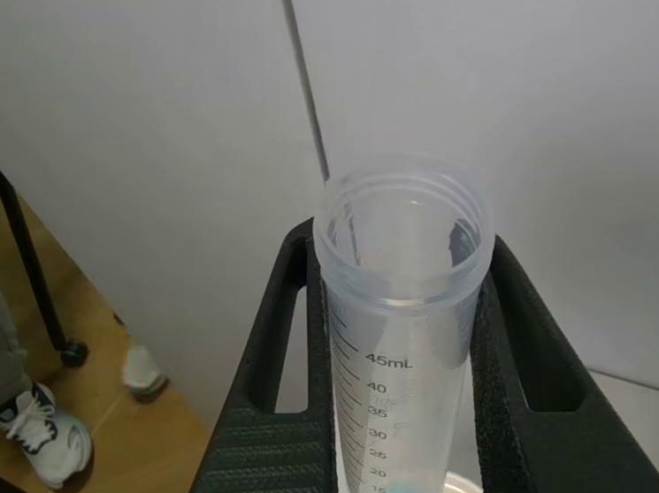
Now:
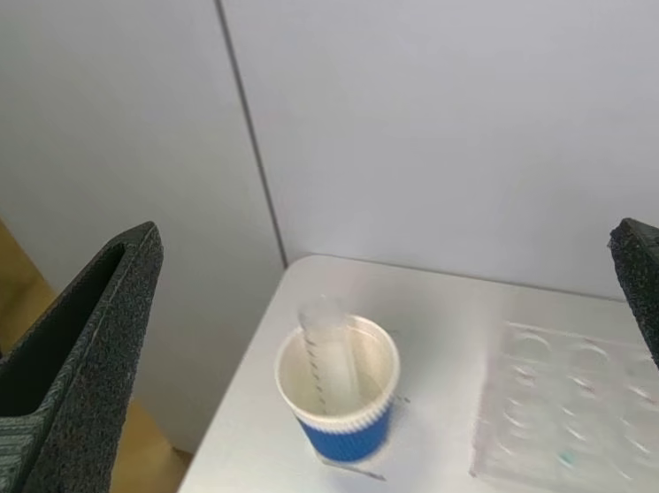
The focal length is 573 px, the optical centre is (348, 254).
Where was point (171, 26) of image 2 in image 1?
[223, 27]
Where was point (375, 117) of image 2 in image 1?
[503, 169]
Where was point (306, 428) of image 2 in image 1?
out of view
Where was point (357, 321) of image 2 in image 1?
[461, 474]
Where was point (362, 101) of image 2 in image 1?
[487, 147]
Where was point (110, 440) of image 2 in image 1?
on the gripper
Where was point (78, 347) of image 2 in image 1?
on the gripper
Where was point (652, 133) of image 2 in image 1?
out of view
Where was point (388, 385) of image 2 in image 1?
out of view
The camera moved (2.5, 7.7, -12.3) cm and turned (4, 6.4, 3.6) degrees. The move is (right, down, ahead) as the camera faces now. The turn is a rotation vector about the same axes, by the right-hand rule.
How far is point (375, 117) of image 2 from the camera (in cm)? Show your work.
In image 1: (503, 169)
Lens distortion: small
Corrected for the turn = (503, 169) rotated by (-4, -6.4, -3.6) degrees = (431, 204)
Parallax in y = 204 - 117 = 87 px
Pixels from centre = 204 - 254 = -50 px
Depth = (focal length × move down - pixels from centre × move ahead) / parallax = (573 × 7.7 - (-50) × (-12.3)) / 87 = (4412.1 - 615) / 87 = 3797.1 / 87 = 43.6 cm
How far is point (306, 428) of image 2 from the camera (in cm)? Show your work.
In image 1: out of view, so can't triangulate
Depth by eye ≈ 37.7 cm
